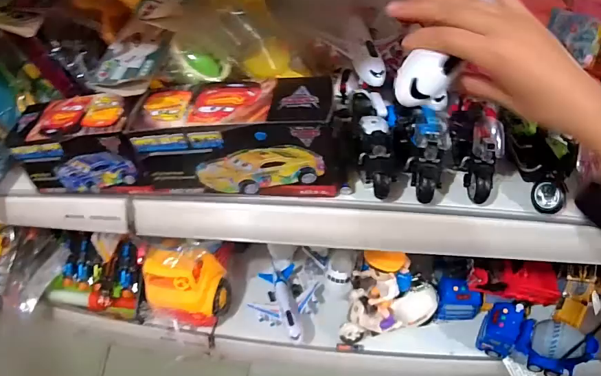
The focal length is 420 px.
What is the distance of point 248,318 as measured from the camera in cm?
80.2

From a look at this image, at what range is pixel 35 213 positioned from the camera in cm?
56.0

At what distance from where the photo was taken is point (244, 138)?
422 mm

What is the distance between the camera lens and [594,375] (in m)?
0.78

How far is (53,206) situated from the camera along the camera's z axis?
55.0cm

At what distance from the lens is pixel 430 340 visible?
72.2cm

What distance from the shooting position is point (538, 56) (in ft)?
0.76

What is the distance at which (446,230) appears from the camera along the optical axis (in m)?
0.45
